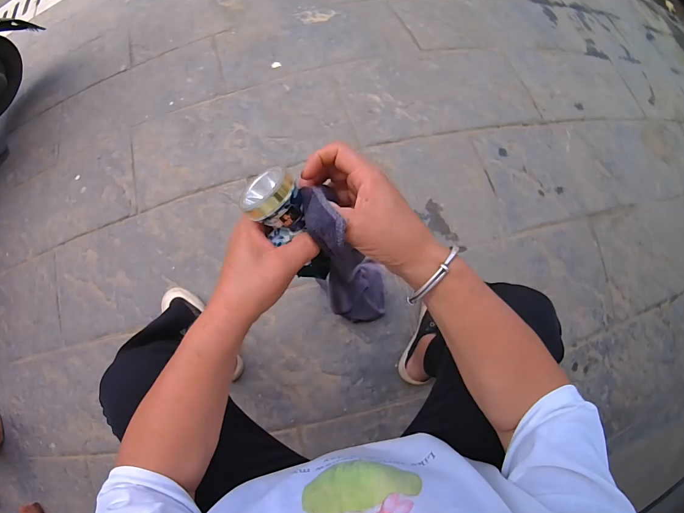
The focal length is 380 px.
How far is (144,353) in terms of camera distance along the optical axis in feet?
1.24

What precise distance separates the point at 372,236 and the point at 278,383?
23.51 inches

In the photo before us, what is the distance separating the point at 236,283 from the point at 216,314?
0.03 meters

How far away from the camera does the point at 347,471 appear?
1.008 ft

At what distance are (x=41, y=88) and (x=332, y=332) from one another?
1389mm

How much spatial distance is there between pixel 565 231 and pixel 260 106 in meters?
0.87

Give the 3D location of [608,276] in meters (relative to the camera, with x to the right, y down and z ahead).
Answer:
(0.750, 0.026, 0.853)

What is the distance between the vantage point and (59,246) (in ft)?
2.75

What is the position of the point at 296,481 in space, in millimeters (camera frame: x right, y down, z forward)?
(-34, 208, 306)

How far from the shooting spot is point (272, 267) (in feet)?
0.96

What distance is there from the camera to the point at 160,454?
0.27 meters

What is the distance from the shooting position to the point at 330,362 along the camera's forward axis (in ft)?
2.59

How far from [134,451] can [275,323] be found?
1.773ft

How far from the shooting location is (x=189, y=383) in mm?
281

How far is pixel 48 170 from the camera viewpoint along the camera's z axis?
2.955ft

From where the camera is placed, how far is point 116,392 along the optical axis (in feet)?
1.15

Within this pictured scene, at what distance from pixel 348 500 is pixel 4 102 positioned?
1.48 metres

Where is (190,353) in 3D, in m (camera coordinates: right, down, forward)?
(-0.123, 0.079, 0.283)
